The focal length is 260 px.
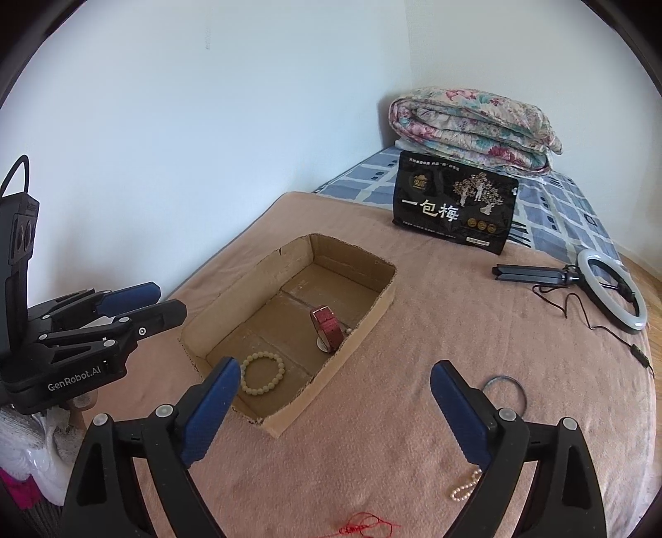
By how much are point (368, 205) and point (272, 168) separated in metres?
0.25

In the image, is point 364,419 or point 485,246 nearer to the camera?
point 364,419

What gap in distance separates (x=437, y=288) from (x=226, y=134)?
0.50 metres

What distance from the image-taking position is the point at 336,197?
2.134 ft

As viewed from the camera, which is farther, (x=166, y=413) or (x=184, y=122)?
(x=184, y=122)

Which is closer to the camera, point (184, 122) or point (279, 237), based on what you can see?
point (184, 122)

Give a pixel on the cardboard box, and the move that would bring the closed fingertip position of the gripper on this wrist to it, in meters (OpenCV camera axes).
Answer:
(375, 308), offset (0.047, -0.011, 0.164)

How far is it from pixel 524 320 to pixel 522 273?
93 millimetres

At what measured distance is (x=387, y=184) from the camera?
2.293 ft

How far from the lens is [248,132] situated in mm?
460

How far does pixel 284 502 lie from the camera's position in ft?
0.61

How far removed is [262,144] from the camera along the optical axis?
50.8 cm

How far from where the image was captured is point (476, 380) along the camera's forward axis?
0.855 feet

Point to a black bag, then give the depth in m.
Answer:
(453,207), 0.421 m

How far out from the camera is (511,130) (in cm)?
65.8

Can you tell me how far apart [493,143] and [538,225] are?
476 mm

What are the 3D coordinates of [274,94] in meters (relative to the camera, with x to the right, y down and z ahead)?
(-0.141, -0.460, 0.468)

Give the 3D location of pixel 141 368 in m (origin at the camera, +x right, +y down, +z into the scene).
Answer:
(-0.313, 0.132, 0.311)

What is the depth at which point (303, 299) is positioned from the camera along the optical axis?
1.234ft
